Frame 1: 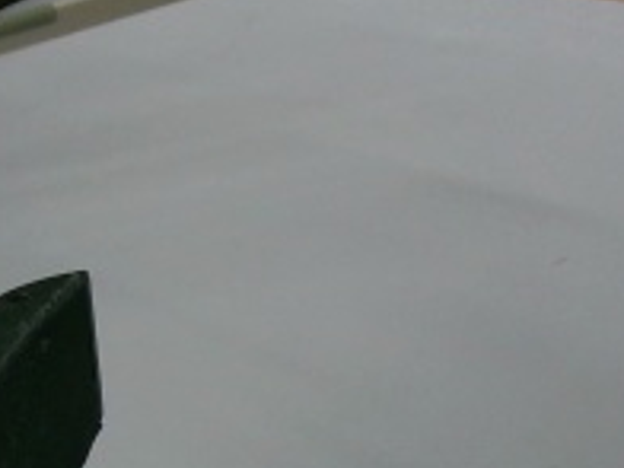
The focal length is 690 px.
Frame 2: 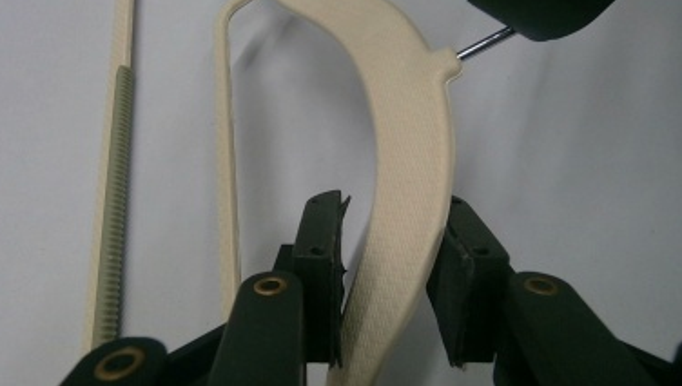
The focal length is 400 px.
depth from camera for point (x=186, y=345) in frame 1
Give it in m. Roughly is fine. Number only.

0.24

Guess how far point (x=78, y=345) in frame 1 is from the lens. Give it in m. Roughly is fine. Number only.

0.09

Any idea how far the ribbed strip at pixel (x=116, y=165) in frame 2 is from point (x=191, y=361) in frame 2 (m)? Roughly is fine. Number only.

0.11

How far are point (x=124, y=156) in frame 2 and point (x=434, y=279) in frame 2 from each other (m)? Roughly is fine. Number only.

0.13

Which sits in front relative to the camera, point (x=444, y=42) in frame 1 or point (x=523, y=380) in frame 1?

point (x=523, y=380) in frame 1

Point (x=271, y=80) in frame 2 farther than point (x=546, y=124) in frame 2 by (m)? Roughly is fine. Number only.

0.03

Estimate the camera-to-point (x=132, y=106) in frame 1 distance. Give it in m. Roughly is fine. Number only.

0.37

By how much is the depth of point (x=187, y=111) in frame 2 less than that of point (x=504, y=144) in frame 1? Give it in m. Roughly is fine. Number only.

0.15

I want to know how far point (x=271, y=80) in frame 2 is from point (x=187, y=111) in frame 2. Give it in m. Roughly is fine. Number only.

0.04

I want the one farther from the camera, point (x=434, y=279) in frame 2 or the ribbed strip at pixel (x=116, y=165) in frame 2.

ribbed strip at pixel (x=116, y=165) in frame 2

